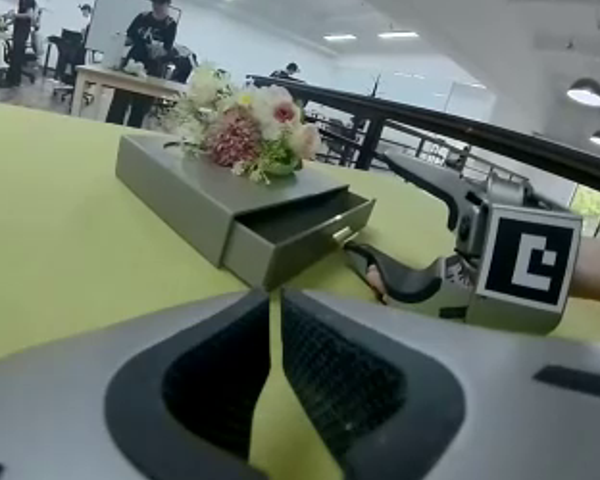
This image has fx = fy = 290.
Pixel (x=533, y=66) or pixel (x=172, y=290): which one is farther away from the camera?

Pixel (x=533, y=66)

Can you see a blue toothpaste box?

No

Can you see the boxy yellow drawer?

No

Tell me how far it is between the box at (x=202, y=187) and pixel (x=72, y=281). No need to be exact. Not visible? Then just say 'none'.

12cm

